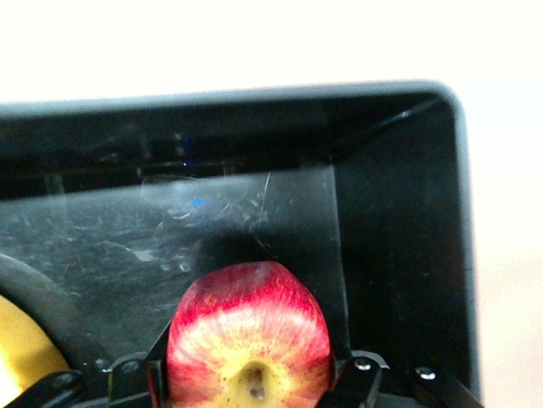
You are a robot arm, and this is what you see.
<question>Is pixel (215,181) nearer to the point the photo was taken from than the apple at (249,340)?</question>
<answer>no</answer>
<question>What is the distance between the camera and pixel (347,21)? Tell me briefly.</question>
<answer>Roughly 20.4 centimetres from the viewpoint.</answer>
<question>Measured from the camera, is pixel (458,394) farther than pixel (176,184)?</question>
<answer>no</answer>
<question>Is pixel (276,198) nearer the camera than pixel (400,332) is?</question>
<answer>no</answer>
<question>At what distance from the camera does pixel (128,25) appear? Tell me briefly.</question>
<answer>Approximately 17.8 centimetres.</answer>
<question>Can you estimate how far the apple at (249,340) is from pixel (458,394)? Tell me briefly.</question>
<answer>Roughly 6.8 centimetres in a straight line.</answer>
